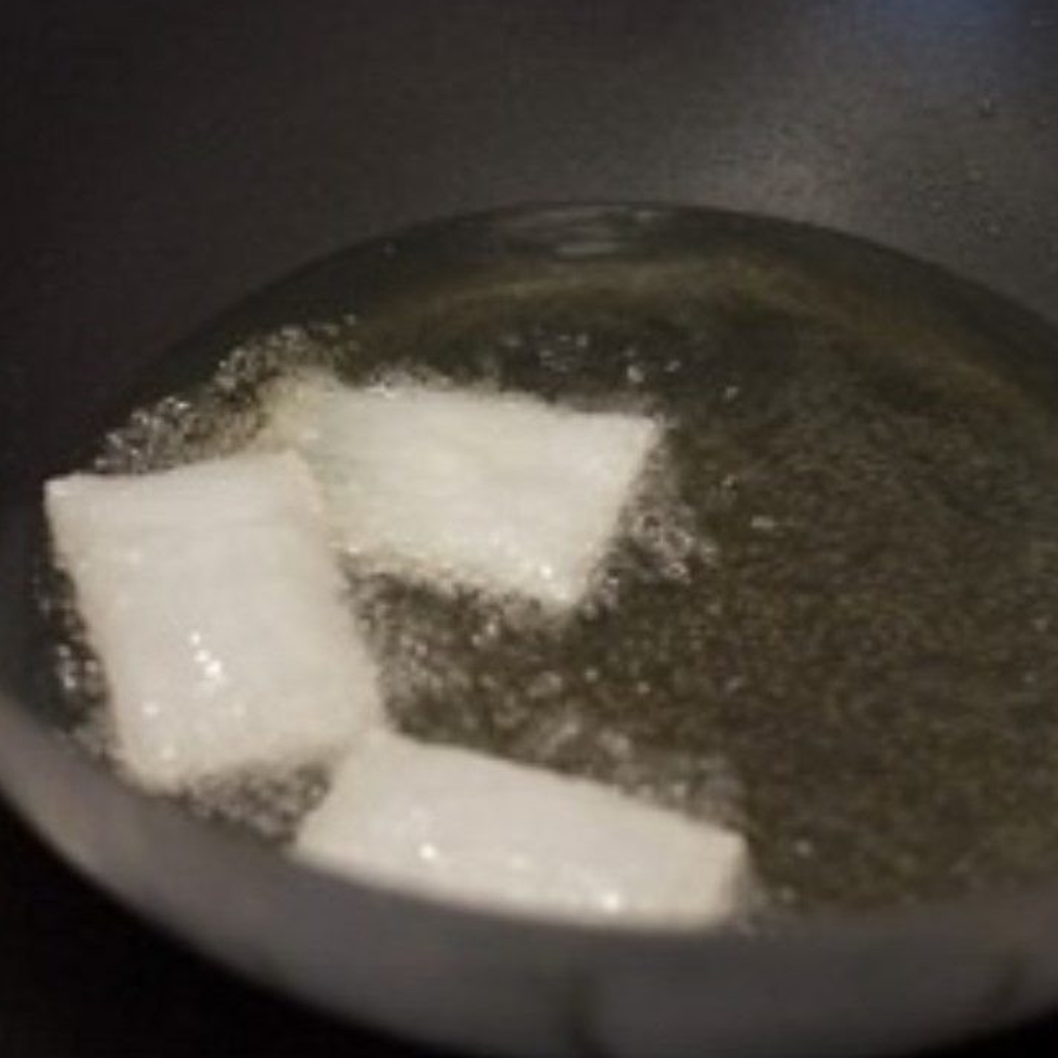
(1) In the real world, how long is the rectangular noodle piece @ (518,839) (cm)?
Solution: 7 cm
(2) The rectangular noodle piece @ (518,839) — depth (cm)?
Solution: 59 cm
